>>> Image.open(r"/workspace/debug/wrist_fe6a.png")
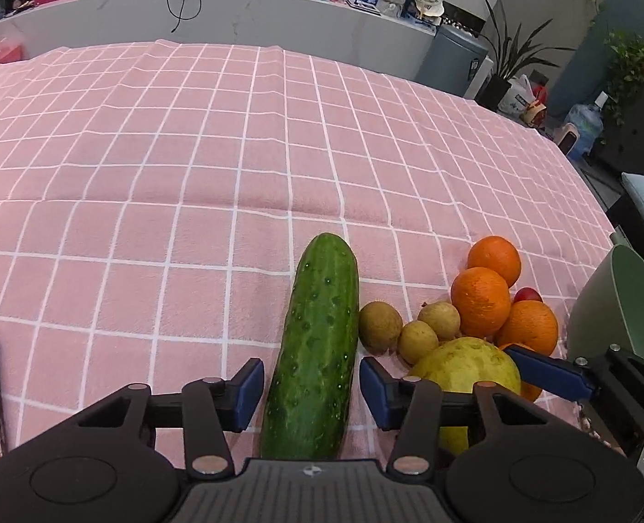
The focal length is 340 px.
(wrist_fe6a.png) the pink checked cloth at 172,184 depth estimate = 23.0 centimetres.
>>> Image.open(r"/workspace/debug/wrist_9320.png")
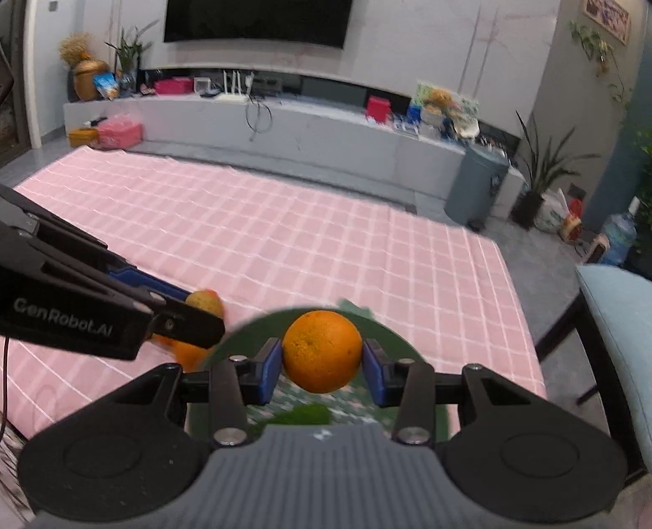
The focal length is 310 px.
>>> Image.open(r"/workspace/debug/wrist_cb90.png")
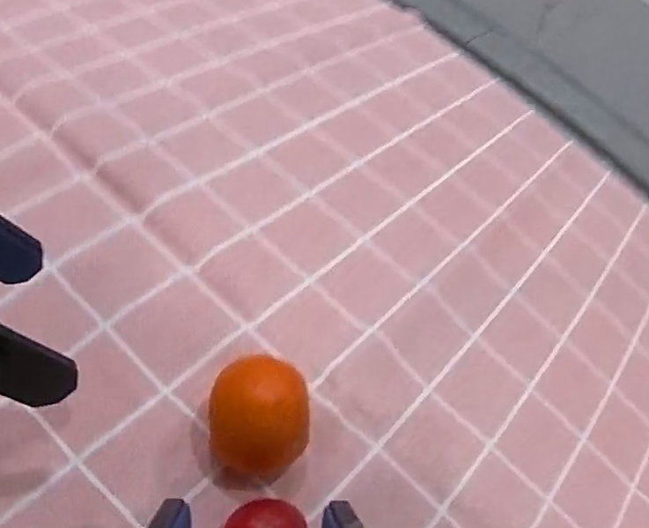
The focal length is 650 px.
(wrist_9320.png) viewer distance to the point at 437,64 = 145.2 centimetres.
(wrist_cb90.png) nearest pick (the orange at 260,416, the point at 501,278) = The orange at 260,416.
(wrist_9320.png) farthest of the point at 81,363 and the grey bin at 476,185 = The grey bin at 476,185.
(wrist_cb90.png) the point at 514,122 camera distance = 47.9 centimetres.
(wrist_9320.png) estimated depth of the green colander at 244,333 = 24.8 centimetres.
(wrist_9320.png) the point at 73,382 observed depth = 23.8 centimetres.
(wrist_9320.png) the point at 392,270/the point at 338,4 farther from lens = The point at 338,4.
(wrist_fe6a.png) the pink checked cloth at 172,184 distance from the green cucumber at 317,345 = 16.5 centimetres.
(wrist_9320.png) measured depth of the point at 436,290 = 44.7 centimetres.
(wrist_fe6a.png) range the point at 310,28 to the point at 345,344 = 157.6 centimetres.
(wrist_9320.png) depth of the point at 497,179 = 131.8 centimetres.
